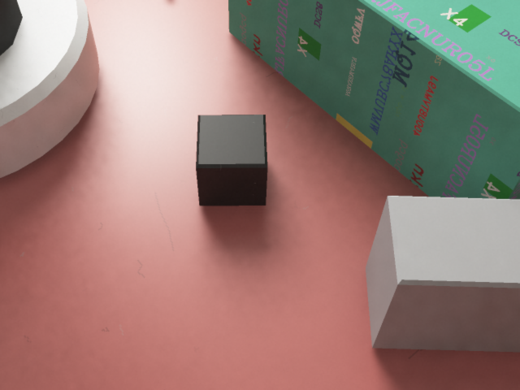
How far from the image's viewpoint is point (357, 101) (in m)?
0.281

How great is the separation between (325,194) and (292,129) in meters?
0.039

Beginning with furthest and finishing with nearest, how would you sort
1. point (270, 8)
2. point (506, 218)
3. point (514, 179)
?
1. point (270, 8)
2. point (514, 179)
3. point (506, 218)

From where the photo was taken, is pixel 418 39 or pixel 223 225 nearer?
pixel 418 39

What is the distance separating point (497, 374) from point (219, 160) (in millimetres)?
127

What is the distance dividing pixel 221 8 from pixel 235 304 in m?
0.173

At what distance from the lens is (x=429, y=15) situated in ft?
0.789

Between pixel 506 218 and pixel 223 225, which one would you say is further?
pixel 223 225

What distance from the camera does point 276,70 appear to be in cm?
31.8

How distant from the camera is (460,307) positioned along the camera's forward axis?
20.8 centimetres

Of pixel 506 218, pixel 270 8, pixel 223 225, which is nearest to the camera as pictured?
pixel 506 218

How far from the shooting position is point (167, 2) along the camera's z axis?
34.9cm

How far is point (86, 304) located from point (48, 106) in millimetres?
83

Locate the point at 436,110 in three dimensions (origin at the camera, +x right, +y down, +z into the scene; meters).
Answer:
(0.066, -0.031, 0.245)

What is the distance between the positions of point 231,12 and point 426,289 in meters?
0.183

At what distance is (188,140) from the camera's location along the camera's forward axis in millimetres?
293

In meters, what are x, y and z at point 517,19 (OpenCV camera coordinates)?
(0.095, -0.064, 0.240)

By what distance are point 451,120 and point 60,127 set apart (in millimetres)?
161

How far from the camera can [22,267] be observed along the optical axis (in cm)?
25.3

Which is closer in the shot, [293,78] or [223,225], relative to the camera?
[223,225]

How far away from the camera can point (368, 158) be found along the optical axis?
289 millimetres

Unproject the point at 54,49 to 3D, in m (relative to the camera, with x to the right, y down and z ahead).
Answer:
(-0.086, -0.061, 0.275)

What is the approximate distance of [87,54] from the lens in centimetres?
28.7
